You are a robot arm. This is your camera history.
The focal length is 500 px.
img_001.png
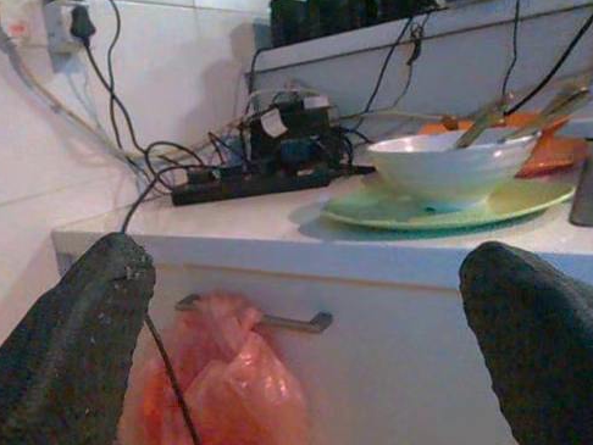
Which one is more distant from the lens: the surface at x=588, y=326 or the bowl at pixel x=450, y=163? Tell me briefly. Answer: Farther: the bowl at pixel x=450, y=163
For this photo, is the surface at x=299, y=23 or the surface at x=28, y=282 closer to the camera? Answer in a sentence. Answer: The surface at x=28, y=282 sits closer.
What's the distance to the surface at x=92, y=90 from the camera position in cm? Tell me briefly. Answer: 75.0cm, roughly.
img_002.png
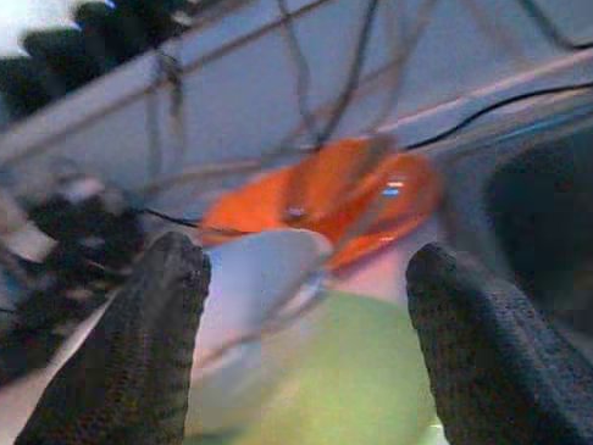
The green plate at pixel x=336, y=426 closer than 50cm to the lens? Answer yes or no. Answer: Yes.
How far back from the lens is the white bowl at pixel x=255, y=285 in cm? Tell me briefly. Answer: Depth: 30.6cm.
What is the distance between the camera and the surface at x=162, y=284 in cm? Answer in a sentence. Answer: The surface at x=162, y=284 sits about 7.9cm away.
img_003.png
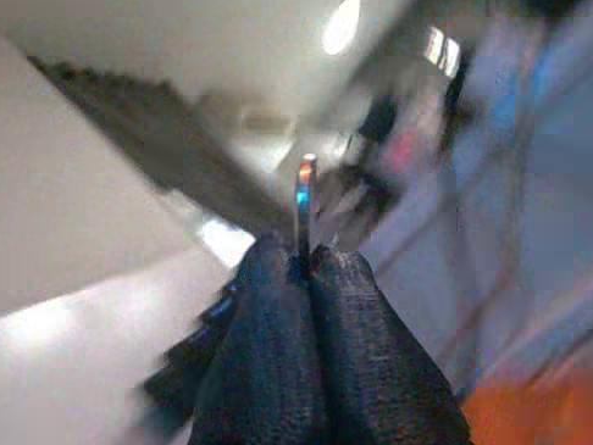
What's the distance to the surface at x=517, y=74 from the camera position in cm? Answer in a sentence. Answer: I'd estimate 47.5cm.
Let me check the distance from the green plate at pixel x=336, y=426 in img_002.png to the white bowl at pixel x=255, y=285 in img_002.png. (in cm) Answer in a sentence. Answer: It's about 10.7cm.
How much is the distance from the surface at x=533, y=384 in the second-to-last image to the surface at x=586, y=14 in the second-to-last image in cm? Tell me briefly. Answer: Around 56.5cm, point to point.
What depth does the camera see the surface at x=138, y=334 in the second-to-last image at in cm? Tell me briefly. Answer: About 6.8cm.
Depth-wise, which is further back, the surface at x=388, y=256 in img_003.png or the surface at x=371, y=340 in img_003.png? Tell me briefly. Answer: The surface at x=388, y=256 in img_003.png, I'd say.
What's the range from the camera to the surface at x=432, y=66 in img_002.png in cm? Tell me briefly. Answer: Roughly 55.9cm.
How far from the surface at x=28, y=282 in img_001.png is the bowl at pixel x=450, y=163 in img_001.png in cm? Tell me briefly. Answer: approx 57.9cm
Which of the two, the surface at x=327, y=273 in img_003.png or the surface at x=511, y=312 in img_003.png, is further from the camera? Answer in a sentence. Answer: The surface at x=511, y=312 in img_003.png is the farther one.
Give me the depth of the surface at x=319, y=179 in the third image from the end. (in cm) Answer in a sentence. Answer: I'd estimate 74.0cm.
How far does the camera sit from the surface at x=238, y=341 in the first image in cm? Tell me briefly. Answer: 50.1cm or so.
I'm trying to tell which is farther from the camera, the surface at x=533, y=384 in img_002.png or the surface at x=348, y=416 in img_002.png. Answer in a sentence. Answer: The surface at x=348, y=416 in img_002.png is farther.
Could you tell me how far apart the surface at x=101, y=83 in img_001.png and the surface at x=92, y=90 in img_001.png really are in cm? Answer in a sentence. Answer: They're about 2.3cm apart.
